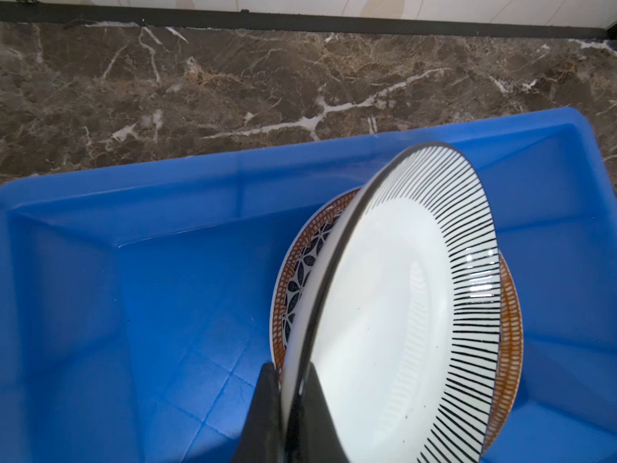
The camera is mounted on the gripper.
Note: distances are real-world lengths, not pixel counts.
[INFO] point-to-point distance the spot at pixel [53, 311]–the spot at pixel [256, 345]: 129 mm.
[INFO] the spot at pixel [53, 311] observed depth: 107 mm.
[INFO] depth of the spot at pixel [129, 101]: 204 mm.
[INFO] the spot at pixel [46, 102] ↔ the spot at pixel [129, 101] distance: 59 mm.
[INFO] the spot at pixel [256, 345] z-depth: 201 mm.
